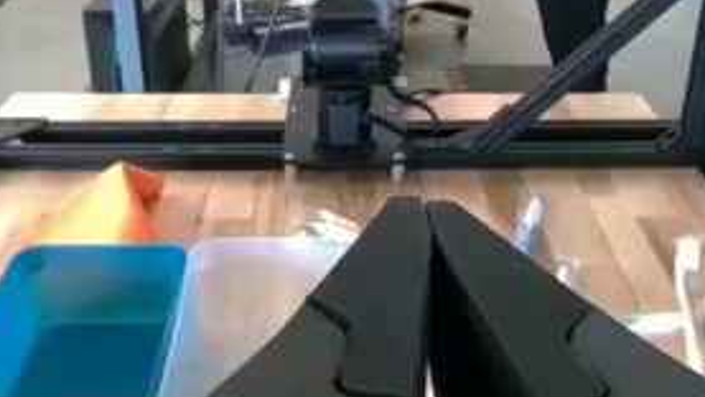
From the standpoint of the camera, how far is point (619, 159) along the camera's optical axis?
0.847 metres

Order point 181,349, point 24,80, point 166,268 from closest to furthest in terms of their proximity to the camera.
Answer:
1. point 181,349
2. point 166,268
3. point 24,80

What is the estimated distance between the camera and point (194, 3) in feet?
9.679

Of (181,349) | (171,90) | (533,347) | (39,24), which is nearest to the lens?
(533,347)

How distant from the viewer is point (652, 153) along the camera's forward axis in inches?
33.26

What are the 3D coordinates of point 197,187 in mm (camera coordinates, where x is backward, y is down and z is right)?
(-814, -13, -152)

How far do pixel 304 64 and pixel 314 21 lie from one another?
4.5cm

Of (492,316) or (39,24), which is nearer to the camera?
(492,316)

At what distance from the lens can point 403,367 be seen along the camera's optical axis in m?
0.066

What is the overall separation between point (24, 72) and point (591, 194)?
2882 mm

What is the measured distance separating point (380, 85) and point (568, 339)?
2.674ft

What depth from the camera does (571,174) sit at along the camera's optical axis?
0.835 m

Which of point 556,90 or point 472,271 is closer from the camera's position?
point 472,271

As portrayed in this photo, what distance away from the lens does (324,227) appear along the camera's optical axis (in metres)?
0.750

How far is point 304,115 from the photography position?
890 mm

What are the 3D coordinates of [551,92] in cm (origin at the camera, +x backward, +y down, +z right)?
(-81.1, -10.5, 19.6)

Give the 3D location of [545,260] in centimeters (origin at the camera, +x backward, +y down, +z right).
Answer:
(-71.0, 5.1, 16.4)

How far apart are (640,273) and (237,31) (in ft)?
7.900

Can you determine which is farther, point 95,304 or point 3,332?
point 95,304

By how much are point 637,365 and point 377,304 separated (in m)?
0.023

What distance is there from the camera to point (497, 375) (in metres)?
0.074

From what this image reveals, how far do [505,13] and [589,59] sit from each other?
3.001m

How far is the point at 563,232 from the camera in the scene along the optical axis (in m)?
0.749
